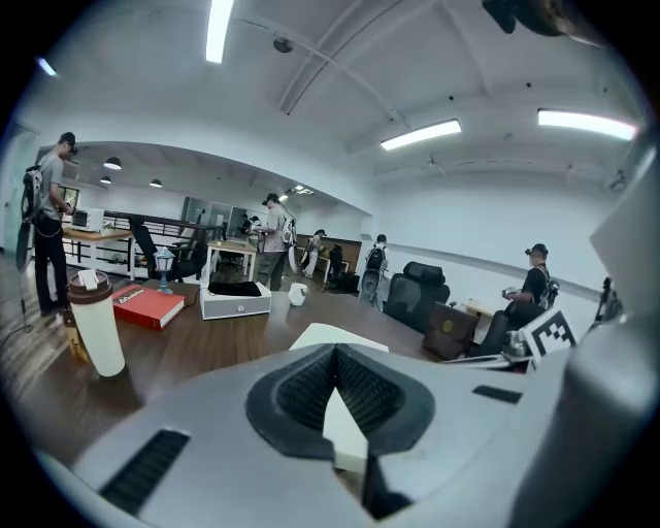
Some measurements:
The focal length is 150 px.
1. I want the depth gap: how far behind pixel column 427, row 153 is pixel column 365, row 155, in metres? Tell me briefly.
Depth difference is 0.79 metres.
